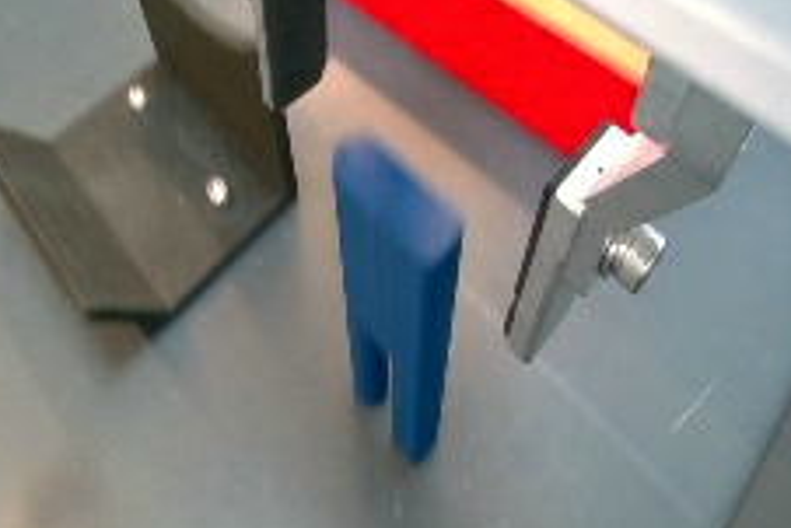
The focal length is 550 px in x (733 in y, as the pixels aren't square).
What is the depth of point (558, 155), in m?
0.28
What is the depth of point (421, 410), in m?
0.19
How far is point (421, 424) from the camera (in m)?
0.19
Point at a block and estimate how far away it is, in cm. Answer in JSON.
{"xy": [400, 243], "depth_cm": 13.8}
